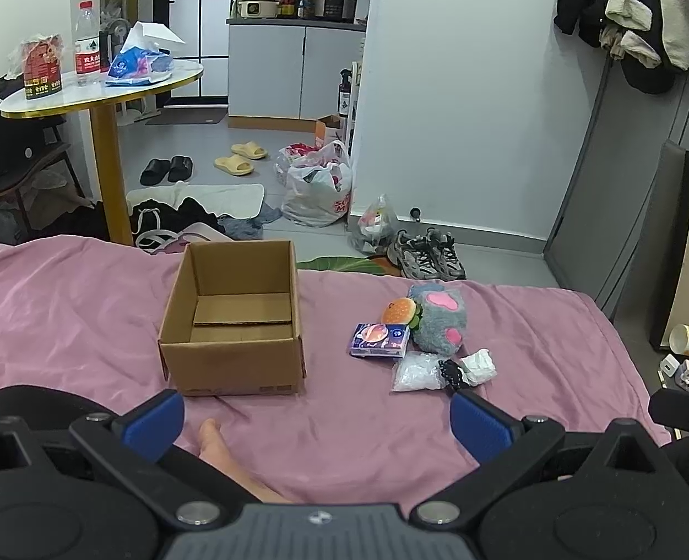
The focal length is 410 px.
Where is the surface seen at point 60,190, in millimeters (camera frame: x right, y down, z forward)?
(-1137, -376, 1337)

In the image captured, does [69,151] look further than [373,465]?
Yes

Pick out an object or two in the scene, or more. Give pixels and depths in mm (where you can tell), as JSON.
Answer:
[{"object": "cardboard box", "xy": [231, 319], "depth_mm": 551}, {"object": "clear bag", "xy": [415, 371]}, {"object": "pink bedsheet", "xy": [48, 314], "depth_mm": 509}, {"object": "white wad", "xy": [480, 366], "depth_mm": 497}, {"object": "blue tissue pack", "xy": [378, 340], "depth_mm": 526}, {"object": "small burger toy", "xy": [400, 310], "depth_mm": 566}]

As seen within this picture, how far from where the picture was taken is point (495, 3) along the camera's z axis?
1103 millimetres

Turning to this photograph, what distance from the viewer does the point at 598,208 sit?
1.318m

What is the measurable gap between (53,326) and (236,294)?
291 millimetres

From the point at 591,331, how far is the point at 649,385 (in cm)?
16.4

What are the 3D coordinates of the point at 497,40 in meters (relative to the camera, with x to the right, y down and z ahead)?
(0.548, -0.843, 1.193)

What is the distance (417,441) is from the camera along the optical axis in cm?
42.5

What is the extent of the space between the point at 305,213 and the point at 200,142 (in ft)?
3.749

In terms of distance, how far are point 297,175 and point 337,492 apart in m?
1.320

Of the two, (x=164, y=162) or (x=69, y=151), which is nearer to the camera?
(x=69, y=151)

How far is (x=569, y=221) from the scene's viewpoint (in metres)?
1.521

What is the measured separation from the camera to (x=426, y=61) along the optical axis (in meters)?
1.279

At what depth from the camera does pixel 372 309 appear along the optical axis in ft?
2.012

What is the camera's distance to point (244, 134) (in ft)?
7.972

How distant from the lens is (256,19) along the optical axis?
6.824 feet

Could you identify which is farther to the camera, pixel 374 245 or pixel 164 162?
pixel 164 162
